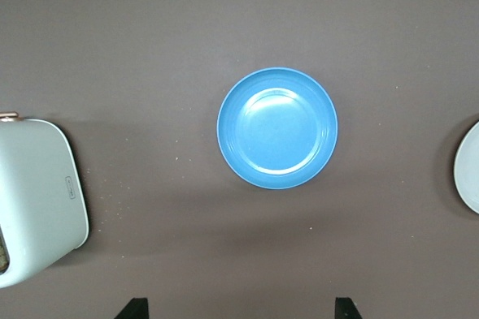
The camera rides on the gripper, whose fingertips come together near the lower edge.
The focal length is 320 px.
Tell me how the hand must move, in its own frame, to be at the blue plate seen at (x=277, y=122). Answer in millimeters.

Shift 34 mm to the right, 134 mm up and 377 mm forward.

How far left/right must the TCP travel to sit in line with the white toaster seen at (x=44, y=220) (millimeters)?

Probably 300 mm to the left.

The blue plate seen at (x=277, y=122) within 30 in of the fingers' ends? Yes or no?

yes

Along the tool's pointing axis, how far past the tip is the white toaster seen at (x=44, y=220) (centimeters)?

About 27.8 cm.

